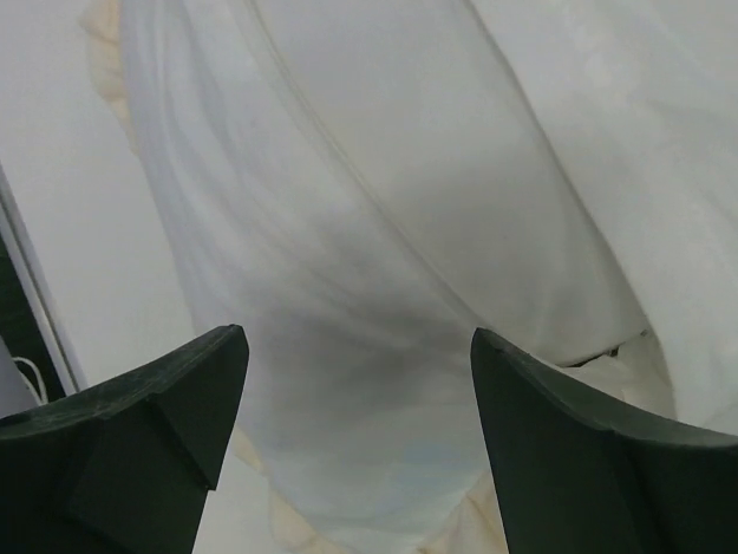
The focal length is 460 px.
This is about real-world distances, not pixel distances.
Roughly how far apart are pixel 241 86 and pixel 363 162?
0.08 metres

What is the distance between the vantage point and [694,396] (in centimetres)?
22.1

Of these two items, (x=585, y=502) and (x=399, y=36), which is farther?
(x=399, y=36)

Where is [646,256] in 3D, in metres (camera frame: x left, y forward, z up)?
(-0.136, 0.224, 0.010)

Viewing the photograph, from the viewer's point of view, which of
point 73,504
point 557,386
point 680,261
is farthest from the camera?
point 680,261

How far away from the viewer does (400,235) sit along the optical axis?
249 millimetres

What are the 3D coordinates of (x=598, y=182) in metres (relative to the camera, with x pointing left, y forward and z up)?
(-0.114, 0.229, 0.047)

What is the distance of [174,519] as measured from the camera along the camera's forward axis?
11.2 centimetres

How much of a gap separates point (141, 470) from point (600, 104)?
24.6 centimetres

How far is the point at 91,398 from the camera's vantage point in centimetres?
9.6

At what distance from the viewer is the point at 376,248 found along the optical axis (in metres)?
0.25

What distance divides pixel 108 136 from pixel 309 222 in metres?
0.22

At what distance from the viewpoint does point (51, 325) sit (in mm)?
422

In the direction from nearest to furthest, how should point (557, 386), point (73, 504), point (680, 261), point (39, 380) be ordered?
point (73, 504), point (557, 386), point (680, 261), point (39, 380)

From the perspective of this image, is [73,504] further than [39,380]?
No

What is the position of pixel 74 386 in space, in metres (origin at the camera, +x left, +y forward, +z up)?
(0.266, 0.414, -0.099)

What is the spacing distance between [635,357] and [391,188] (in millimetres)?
158

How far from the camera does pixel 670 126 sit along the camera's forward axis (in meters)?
0.22

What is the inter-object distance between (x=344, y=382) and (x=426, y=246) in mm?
91

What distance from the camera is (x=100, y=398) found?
9.6cm

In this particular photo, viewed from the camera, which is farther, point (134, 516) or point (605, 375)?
point (605, 375)

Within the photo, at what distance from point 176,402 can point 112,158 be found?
0.32 m

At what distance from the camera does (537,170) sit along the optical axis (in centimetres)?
24.0
